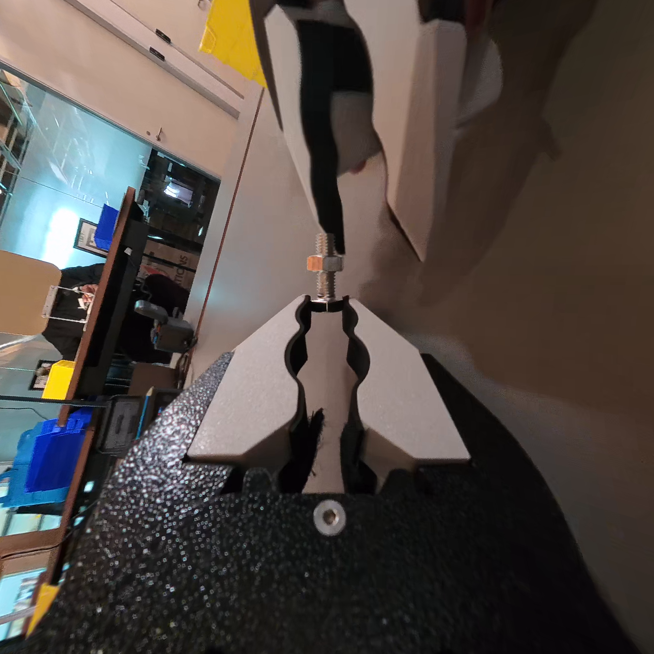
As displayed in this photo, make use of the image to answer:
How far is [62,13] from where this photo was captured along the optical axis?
2784 millimetres

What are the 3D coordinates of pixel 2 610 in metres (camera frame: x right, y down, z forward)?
(-3.231, 2.820, 2.732)

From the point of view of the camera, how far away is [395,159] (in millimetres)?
89

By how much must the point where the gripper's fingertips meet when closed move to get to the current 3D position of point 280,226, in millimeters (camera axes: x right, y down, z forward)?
(-48, -88, 130)

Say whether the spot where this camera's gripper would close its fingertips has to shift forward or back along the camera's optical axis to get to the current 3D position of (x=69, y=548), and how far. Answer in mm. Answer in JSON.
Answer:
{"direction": "forward", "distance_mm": 1312}

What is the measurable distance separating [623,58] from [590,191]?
0.145ft

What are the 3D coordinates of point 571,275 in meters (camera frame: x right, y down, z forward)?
(0.076, -0.016, 0.085)

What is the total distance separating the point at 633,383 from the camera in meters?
0.070

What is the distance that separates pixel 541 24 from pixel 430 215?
0.100 m

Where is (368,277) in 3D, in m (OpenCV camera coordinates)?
(0.024, -0.029, 0.159)

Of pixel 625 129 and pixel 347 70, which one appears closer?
pixel 625 129

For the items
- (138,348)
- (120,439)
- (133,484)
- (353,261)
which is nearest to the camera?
(133,484)

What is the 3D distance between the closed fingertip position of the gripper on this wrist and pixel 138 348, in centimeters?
201.1

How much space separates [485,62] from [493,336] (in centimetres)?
9.6

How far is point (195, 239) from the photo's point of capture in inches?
147.17

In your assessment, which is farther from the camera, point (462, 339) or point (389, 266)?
point (389, 266)

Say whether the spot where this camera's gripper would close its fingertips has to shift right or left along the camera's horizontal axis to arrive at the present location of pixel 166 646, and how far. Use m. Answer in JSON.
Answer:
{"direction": "left", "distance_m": 0.022}

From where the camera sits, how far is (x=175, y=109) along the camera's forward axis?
341.5cm

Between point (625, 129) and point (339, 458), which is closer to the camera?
point (625, 129)

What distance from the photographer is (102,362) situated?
1390 millimetres

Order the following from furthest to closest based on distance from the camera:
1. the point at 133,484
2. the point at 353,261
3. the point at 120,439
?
the point at 120,439, the point at 353,261, the point at 133,484

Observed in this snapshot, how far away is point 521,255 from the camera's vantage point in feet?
0.322

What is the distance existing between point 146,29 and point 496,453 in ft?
16.629

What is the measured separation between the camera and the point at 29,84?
2709 millimetres

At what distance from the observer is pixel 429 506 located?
5.1 centimetres

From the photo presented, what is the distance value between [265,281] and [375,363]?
0.213 m

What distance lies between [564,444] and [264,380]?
0.088 meters
